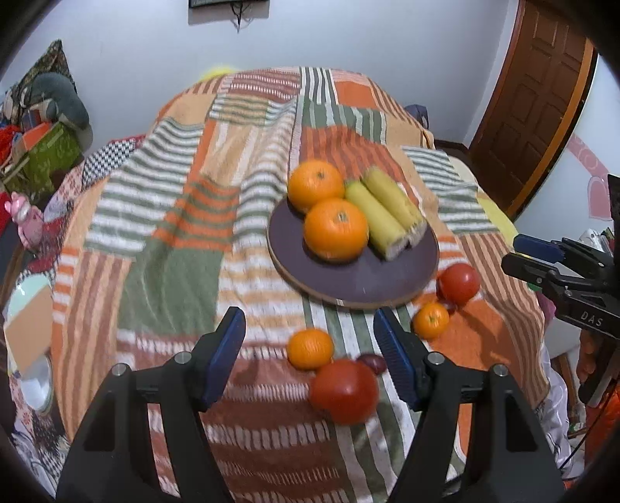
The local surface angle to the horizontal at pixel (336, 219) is 14 degrees.
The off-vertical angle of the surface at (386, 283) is 70 degrees.
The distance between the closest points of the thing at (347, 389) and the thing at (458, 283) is 4.8 inches.
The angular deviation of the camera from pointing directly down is 37 degrees.
